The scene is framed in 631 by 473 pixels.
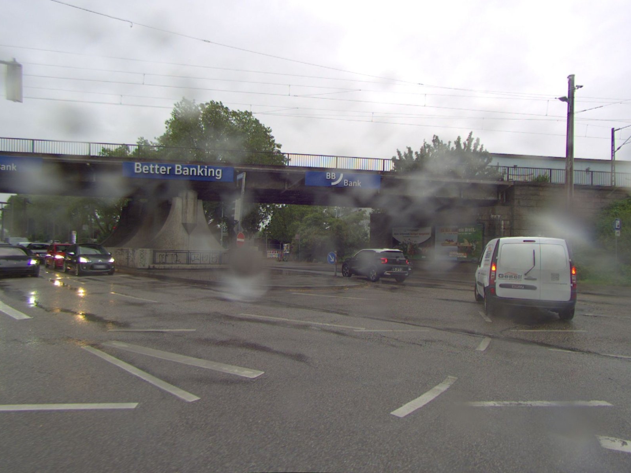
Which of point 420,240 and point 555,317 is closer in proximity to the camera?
point 555,317

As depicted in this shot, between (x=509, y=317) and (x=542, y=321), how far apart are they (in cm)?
59

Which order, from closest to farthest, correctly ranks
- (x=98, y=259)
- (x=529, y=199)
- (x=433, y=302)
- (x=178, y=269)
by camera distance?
(x=433, y=302) < (x=98, y=259) < (x=178, y=269) < (x=529, y=199)

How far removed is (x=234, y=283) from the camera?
47.3 ft

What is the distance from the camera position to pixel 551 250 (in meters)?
8.31

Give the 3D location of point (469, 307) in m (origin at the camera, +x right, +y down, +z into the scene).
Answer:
(3.89, 1.74, 10.06)

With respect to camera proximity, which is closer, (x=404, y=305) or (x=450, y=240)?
(x=404, y=305)

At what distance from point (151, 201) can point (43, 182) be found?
25.0ft

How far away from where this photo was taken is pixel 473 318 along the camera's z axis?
8575 millimetres

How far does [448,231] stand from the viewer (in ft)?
98.6

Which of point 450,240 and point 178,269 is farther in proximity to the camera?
point 450,240

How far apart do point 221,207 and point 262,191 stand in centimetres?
2236

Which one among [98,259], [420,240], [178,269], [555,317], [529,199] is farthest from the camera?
[420,240]

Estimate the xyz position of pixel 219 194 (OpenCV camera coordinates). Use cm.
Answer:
(-781, -327, 3093)

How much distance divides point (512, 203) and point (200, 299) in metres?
24.4

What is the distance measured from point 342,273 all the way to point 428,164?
98.4ft

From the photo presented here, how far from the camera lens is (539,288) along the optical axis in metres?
8.33

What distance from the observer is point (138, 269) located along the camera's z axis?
786 inches

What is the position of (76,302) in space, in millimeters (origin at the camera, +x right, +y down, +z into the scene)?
(-5991, 1604, 9415)

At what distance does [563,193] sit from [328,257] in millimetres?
14783

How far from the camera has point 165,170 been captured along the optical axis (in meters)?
23.4

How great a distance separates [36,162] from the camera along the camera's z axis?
72.6 ft

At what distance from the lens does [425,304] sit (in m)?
10.2
